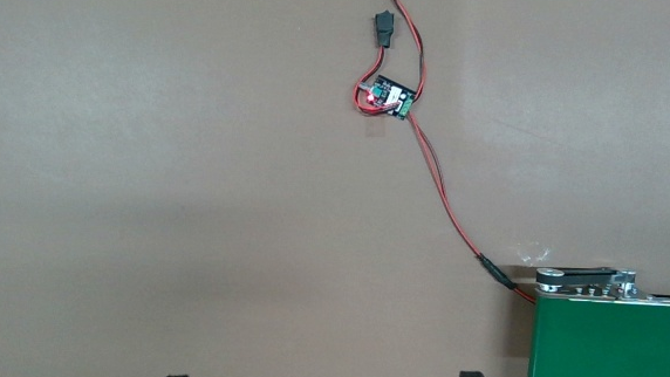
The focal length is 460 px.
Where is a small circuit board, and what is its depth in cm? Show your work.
Location: (388, 93)
Edges: (370, 87), (410, 107)
Size in pixels = √((410 - 370)² + (107 - 87)²) = 45 px
Actual size ≈ 5.1 cm
Distance from the camera = focal length · actual size / size in pixels = 460 · 5.1 / 45 = 52.1 cm
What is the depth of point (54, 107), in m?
0.537
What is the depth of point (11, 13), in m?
0.524
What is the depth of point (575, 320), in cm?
49.2
